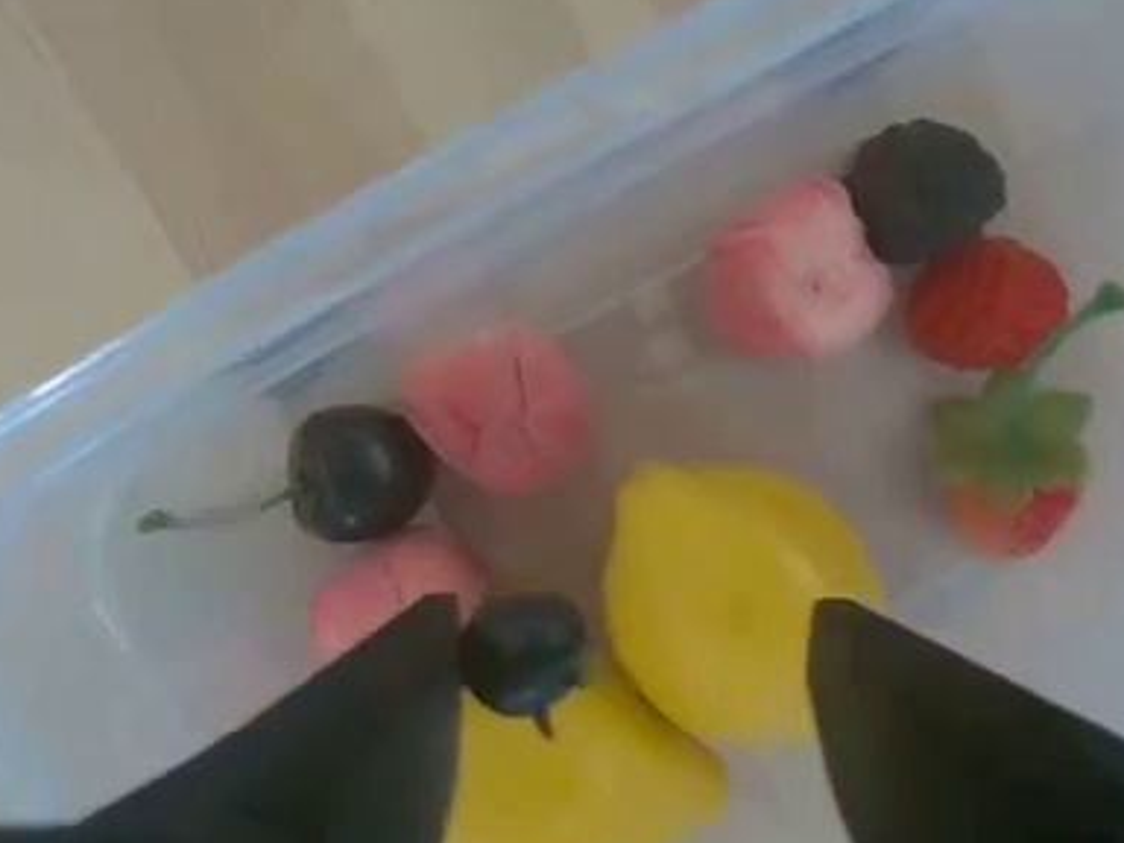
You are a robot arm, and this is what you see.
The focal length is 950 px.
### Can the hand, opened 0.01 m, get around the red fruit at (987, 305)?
no

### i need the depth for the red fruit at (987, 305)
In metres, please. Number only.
0.156

